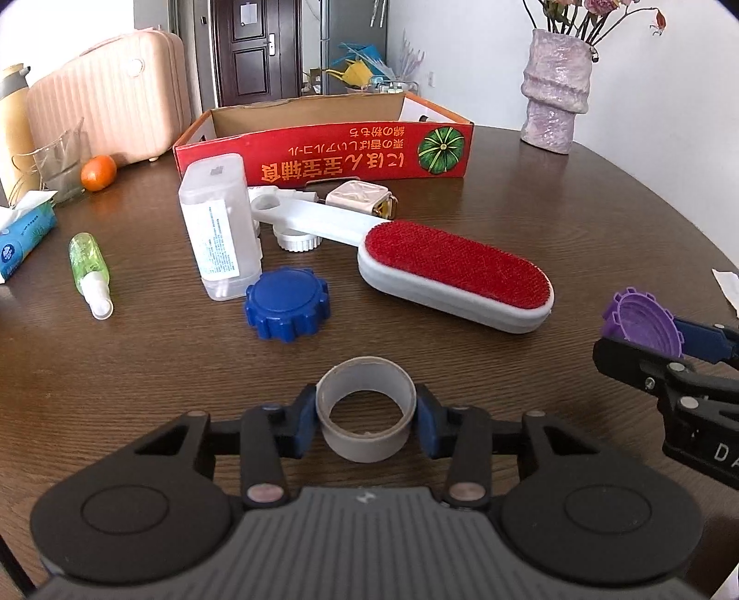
depth at the green spray bottle at x=90, y=267 ... 8.3 inches
z offset the beige small case at x=360, y=198 from the red lint brush at x=453, y=273 ... 2.5 inches
Distance (the red lint brush at x=453, y=273, the lilac vase at x=554, y=87) ... 21.1 inches
farther from lens, the lilac vase at x=554, y=87 or the blue toothed cap at x=287, y=304 ... the lilac vase
the brown table at x=530, y=393 camera distance ... 6.9 inches
nearer to lens (the open red cardboard box at x=323, y=156 / the surface at x=330, y=105) ... the open red cardboard box at x=323, y=156
